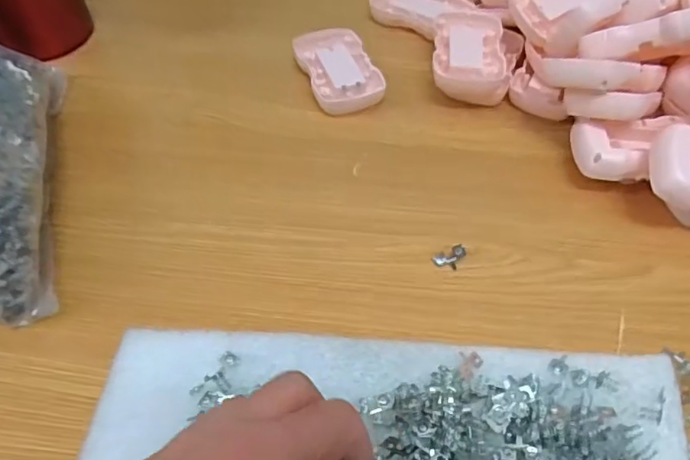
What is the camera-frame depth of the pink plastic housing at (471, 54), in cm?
44.4
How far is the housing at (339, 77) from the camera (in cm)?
44.4
